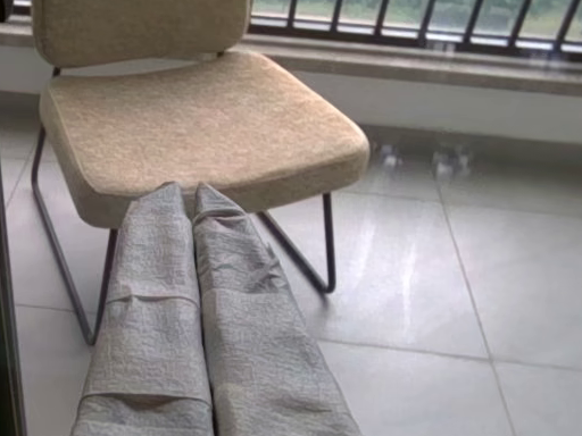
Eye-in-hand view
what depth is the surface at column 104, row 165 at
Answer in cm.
Maybe 136.1 centimetres.
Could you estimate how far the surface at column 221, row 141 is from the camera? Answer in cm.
Around 151.2 centimetres.
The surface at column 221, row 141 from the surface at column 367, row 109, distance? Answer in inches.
Approximately 31.7 inches.
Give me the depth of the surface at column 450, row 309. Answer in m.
1.794 metres.
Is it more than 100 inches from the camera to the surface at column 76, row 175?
No.
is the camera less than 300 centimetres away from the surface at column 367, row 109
Yes.
